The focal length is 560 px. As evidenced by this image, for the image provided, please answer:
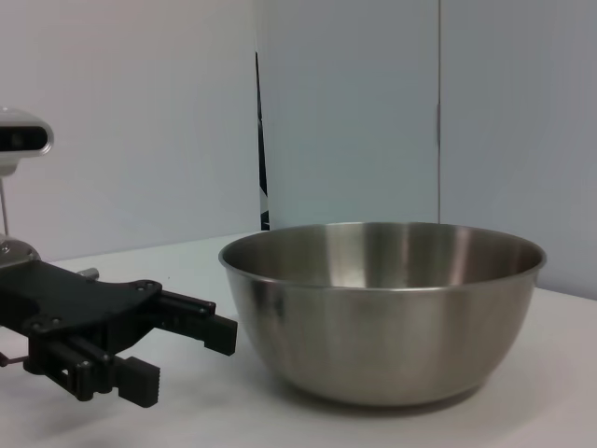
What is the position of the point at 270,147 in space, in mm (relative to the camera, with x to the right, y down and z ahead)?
(-63, -144, 1046)

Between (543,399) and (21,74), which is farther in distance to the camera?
(21,74)

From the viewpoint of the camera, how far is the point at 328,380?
37.6 centimetres

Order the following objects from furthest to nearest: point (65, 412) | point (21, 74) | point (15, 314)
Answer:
point (21, 74)
point (65, 412)
point (15, 314)

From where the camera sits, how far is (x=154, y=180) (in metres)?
0.928

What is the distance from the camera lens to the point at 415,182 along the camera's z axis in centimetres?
76.9

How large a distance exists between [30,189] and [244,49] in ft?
1.364

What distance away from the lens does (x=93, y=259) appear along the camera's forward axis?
0.882m

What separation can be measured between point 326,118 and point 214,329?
59.7cm

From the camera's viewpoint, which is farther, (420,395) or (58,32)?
(58,32)

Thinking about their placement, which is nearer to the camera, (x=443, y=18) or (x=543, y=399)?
(x=543, y=399)

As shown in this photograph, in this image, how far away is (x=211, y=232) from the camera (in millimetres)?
1009

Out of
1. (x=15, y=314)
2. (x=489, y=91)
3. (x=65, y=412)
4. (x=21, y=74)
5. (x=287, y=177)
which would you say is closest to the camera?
(x=15, y=314)

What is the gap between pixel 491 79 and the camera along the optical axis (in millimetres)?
644

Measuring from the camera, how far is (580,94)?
563 mm

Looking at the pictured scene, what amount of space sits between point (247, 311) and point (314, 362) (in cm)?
5.9

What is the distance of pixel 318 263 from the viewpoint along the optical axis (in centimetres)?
52.8

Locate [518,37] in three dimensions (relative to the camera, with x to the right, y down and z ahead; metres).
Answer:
(0.227, -0.200, 0.607)

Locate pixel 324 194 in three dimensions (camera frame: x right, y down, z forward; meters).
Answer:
(0.032, -0.051, 0.940)

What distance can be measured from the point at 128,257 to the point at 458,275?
57.5 centimetres

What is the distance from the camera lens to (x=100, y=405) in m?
0.426

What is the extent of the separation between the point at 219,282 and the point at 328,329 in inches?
15.75

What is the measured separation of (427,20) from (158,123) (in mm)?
449
